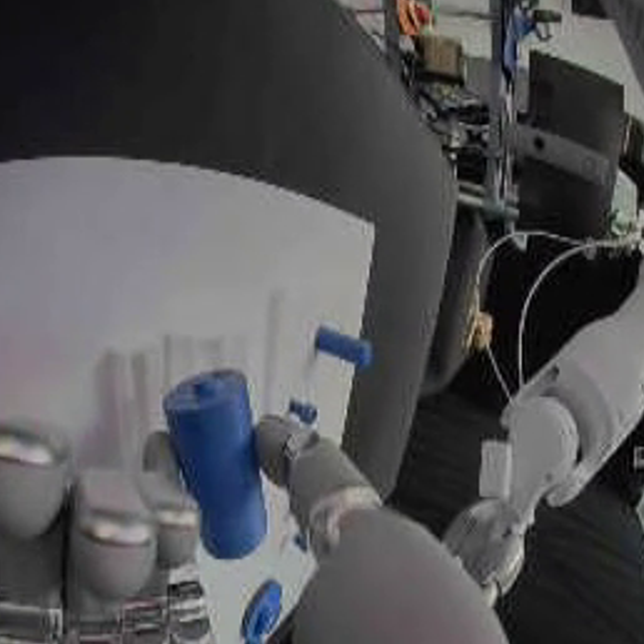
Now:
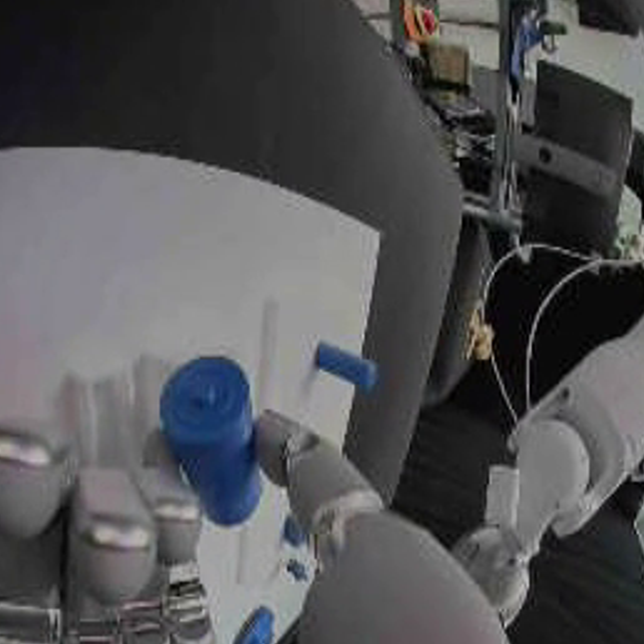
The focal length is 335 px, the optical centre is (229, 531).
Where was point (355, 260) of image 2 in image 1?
[352, 252]
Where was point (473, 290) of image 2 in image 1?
[469, 278]
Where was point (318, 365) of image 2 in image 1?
[318, 348]
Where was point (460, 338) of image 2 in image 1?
[459, 325]
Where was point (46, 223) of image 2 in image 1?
[85, 222]
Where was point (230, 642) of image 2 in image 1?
[241, 614]
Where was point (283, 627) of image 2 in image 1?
[289, 603]
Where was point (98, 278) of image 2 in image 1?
[129, 270]
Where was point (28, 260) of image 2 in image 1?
[71, 254]
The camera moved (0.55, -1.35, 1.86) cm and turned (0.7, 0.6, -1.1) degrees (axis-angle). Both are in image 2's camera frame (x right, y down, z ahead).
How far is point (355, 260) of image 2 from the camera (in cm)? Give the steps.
Same point in image 1: (352, 252)
Lens distortion: too large to triangulate
Depth ≈ 20.9 cm
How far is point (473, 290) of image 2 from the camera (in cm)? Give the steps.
Same point in image 1: (469, 278)
Lens distortion: too large to triangulate
Depth ≈ 96.6 cm
